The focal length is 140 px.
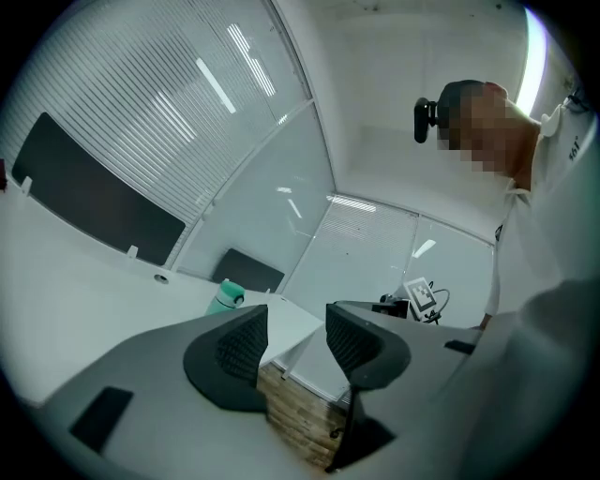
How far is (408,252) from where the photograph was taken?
135.7cm

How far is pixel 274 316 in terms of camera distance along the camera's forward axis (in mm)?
853

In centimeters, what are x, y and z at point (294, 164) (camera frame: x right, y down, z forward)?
(-3.4, -61.1, 111.3)

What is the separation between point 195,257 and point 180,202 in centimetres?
31.1

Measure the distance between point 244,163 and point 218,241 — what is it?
48.9cm

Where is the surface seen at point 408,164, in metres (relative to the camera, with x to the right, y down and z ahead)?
(1.750, -1.163, 1.788)

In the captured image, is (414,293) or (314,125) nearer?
(414,293)

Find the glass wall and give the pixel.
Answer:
(217, 141)

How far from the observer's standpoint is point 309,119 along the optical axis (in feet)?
3.42

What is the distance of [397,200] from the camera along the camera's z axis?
5.360 ft

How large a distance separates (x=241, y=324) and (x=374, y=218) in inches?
74.16

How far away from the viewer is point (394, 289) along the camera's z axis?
1265 millimetres

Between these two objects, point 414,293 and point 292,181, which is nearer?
point 414,293

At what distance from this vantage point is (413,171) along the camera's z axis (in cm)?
171.4

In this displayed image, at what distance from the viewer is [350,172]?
207.0cm

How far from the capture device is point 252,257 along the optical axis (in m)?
1.07

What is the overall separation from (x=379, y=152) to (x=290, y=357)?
10.649 feet

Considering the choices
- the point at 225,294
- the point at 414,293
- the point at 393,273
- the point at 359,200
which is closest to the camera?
the point at 414,293
